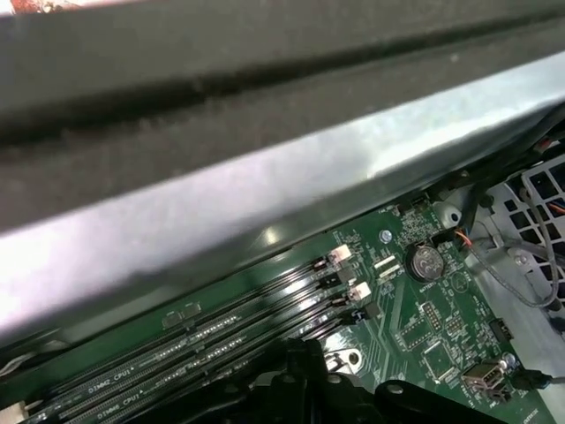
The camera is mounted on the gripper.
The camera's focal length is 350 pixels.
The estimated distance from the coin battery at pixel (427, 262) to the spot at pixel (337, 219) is 5.9cm.
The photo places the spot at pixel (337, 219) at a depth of 18.4cm.
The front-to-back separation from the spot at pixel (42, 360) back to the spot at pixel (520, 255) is 10.2cm.
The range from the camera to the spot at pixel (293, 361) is 12.6cm.
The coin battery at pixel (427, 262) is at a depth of 19.5cm.
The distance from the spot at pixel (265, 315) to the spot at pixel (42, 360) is 9.1cm.
